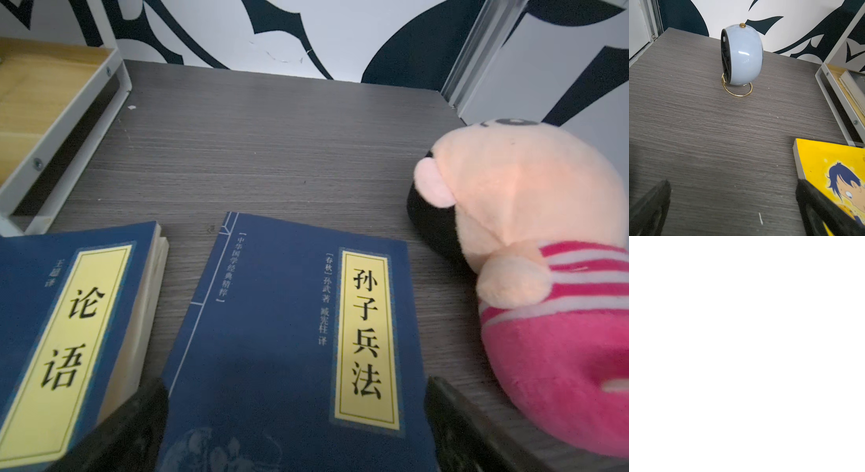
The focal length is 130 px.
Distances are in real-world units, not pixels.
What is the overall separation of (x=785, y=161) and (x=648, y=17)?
46.4 cm

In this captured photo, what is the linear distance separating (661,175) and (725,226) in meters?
0.09

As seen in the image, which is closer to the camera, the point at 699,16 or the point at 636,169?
the point at 636,169

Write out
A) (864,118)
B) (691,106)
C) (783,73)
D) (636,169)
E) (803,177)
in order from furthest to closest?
(783,73) > (864,118) > (691,106) > (803,177) > (636,169)

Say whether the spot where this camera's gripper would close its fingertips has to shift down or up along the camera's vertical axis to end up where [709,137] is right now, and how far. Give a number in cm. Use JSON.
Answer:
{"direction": "up", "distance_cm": 2.1}

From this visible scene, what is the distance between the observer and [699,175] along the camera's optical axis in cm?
15.4

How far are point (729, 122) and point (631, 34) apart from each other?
333 millimetres

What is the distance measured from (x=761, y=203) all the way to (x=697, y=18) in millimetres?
435

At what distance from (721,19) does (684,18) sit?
108 millimetres

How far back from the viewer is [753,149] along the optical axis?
19.4cm

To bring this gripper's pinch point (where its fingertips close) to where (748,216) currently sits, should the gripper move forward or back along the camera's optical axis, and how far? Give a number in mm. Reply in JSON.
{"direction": "forward", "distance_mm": 51}

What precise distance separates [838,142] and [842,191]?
0.09m

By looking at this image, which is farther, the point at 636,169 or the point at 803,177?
the point at 803,177

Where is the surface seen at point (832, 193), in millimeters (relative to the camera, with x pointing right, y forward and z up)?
(102, 176, -86)

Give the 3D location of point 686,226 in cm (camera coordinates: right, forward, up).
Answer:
(-5.9, 12.5, -9.8)

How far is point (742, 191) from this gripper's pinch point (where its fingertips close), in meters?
0.07

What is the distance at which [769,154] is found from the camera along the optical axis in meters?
0.20

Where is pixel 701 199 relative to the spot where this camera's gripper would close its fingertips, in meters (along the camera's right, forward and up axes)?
(-0.038, 0.046, -0.035)

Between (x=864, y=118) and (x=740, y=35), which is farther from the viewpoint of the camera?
(x=864, y=118)

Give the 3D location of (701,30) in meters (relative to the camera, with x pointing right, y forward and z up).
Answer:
(-0.138, 0.373, 0.247)

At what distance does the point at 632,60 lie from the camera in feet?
0.98

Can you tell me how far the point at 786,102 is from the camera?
27.4 centimetres

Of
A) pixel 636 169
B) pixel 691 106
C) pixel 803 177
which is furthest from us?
pixel 691 106

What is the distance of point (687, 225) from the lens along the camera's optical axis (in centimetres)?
12.6

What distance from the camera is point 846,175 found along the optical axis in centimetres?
19.8

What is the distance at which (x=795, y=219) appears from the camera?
0.16 meters

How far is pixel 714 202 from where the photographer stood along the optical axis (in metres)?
0.14
